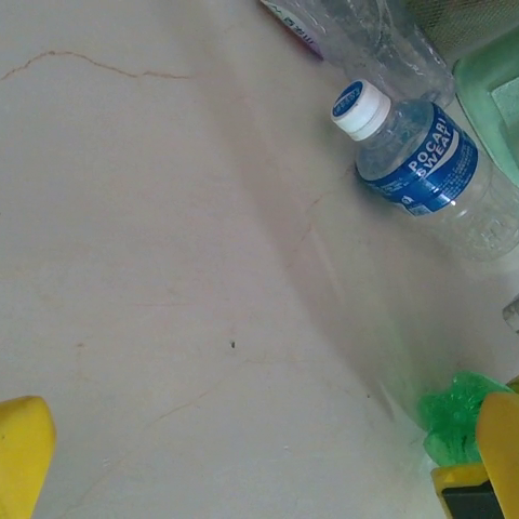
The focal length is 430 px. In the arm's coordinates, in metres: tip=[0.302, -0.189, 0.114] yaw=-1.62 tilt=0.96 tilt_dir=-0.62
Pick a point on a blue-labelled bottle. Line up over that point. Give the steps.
Blue-labelled bottle: pixel (415, 159)
Spot straight below the gripper: (116, 409)
Gap right in the picture ≈ 0.145 m
Gap up in the picture ≈ 0.134 m
Picture right, in the arm's axes = (cos(yaw), sin(yaw)) = (cos(-1.62), sin(-1.62)) = (-0.049, -0.999)
Picture up, in the arm's axes = (-sin(yaw), cos(yaw)) = (0.999, -0.049)
Move = gap right * picture right + gap up * picture up = 0.145 * (-0.049, -0.999) + 0.134 * (0.999, -0.049) = (0.127, -0.151) m
New position = tip + move = (0.302, -0.189) + (0.127, -0.151) = (0.429, -0.340) m
Distance to move = sqrt(0.127^2 + (-0.151)^2) = 0.197 m
Already lined up (within 0.02 m)? 0.197 >= 0.02, so no
